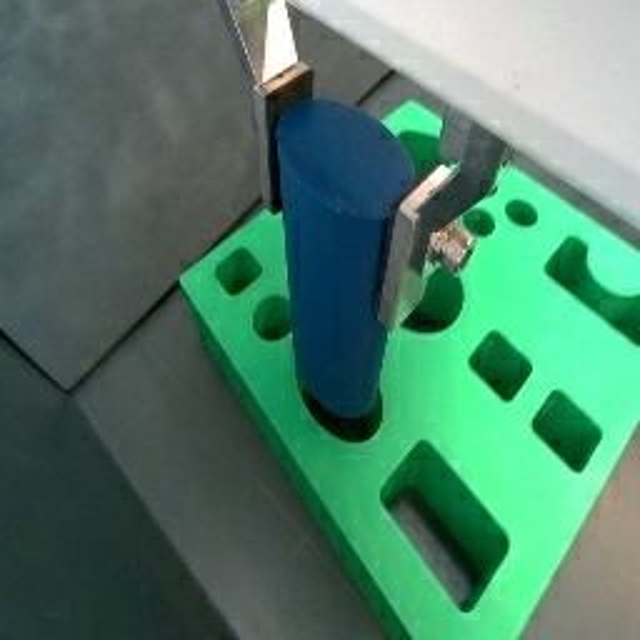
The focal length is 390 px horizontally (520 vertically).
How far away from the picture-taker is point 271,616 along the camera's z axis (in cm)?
21.0

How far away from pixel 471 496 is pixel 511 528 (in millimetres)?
19

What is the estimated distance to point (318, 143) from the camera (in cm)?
13.0

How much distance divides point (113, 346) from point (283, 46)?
22.7 cm

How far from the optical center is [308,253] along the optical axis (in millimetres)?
132

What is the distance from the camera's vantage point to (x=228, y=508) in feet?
0.78

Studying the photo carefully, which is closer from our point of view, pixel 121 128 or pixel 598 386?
pixel 598 386

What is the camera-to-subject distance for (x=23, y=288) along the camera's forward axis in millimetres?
262

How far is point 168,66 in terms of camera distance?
1.027 feet

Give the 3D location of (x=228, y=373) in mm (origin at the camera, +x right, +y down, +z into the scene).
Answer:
(-54, 25, 255)

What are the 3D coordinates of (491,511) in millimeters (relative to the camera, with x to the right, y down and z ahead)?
(83, 66, 181)

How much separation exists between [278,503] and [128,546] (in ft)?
0.27

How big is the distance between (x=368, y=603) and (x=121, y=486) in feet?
0.50

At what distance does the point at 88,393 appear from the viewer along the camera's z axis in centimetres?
27.9

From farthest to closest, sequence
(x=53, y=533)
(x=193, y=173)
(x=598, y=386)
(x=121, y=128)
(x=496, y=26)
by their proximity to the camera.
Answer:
(x=193, y=173) → (x=121, y=128) → (x=598, y=386) → (x=53, y=533) → (x=496, y=26)

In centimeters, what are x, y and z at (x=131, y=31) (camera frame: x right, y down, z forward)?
(-13.9, -16.8, 29.8)

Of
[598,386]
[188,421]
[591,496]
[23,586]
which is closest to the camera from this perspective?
[23,586]

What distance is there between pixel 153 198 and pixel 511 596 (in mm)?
300

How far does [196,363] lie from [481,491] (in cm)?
19.7

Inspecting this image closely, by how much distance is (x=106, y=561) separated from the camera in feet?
0.56

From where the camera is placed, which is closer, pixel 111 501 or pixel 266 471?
pixel 111 501

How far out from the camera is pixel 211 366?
0.28m

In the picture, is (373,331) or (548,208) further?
(548,208)
